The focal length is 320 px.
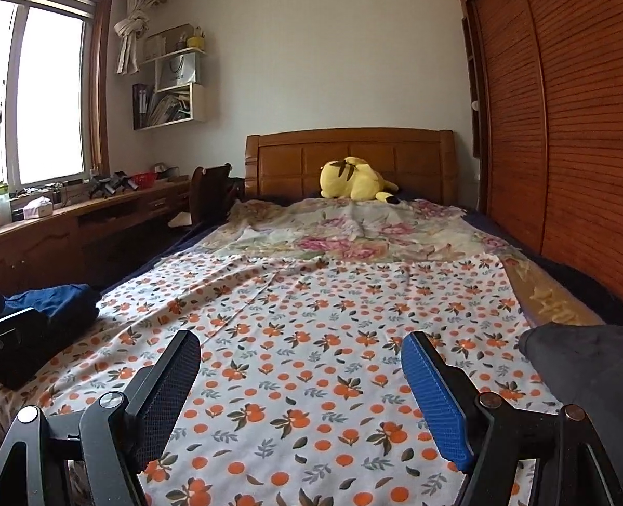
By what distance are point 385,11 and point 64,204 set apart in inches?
94.73

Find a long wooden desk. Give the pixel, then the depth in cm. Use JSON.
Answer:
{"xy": [43, 230], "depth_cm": 99.5}

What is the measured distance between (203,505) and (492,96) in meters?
1.94

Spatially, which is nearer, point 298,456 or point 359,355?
point 298,456

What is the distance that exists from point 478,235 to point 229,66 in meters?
2.04

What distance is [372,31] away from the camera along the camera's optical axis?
5.979ft

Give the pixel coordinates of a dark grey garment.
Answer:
[615, 381]

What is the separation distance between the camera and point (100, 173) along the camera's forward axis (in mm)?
1739

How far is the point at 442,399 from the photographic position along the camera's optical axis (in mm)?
83

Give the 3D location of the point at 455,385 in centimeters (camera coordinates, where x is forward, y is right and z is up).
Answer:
(8.6, 4.5, -4.1)

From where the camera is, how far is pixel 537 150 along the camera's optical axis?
3.287 feet

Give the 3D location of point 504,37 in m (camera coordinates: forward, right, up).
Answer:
(1.068, 0.930, 1.028)

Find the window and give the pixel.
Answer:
(2, 95)

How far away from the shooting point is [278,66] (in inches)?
78.79

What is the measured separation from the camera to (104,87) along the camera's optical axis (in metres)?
1.62

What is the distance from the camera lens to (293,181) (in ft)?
6.90

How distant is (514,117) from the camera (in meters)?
1.18

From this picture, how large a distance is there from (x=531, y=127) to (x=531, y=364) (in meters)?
1.06

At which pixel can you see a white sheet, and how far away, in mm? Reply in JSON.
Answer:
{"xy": [329, 365], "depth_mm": 541}

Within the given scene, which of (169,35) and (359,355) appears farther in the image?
(169,35)
